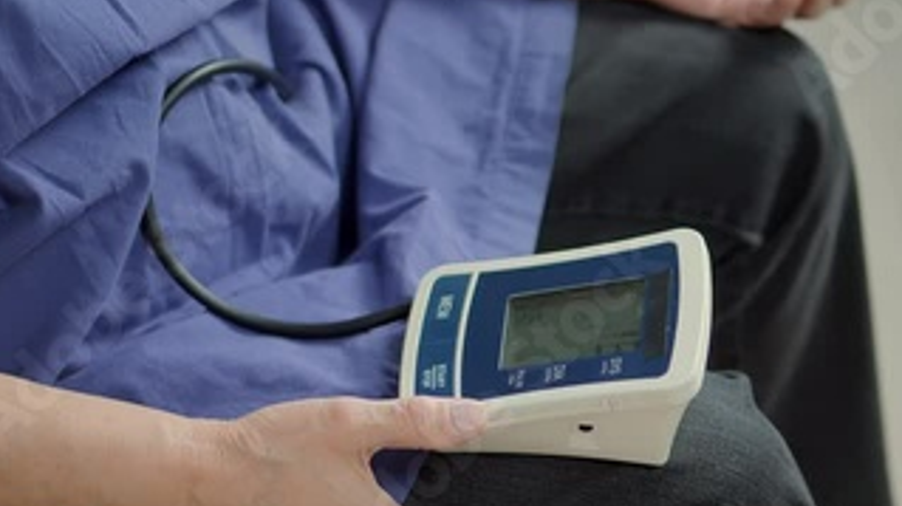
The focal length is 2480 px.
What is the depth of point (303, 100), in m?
1.29
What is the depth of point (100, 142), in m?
1.15
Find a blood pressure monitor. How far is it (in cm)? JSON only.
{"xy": [569, 346], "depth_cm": 113.2}
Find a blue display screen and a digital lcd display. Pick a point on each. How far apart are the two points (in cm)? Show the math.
Blue display screen: at (572, 323), depth ≈ 114.5 cm
Digital lcd display: at (572, 323), depth ≈ 114.5 cm
Offset across the image ≈ 0.0 cm
Depth offset = 114.5 - 114.5 = 0.0 cm
Total distance = √(offset across the image² + depth offset²) = √(0.0² + 0.0²) = 0.0 cm
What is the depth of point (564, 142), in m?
1.31
